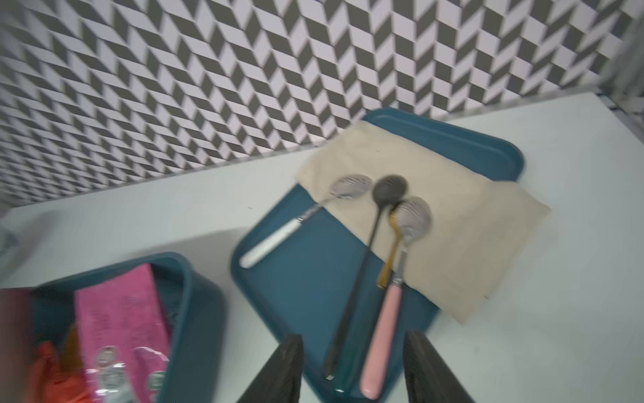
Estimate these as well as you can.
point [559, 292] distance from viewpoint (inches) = 7.5
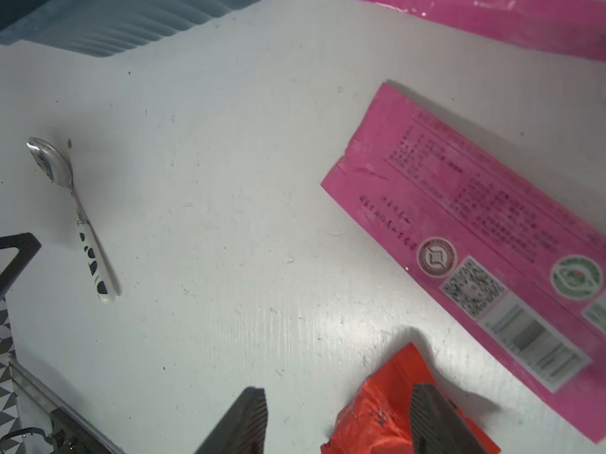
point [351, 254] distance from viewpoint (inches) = 5.8
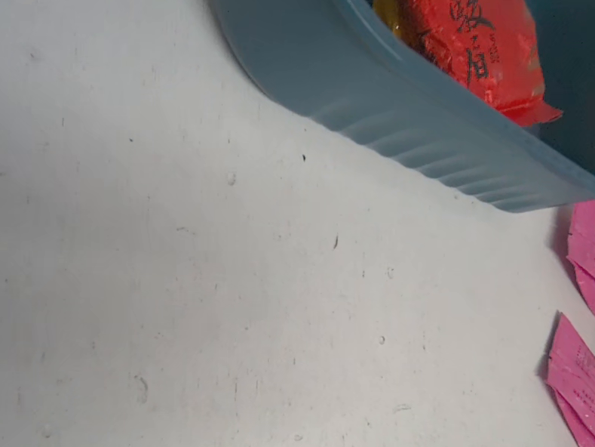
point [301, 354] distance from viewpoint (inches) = 7.8
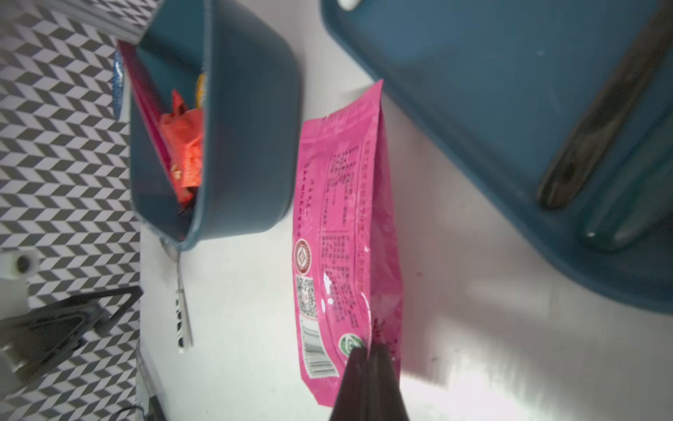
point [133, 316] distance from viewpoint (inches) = 24.0
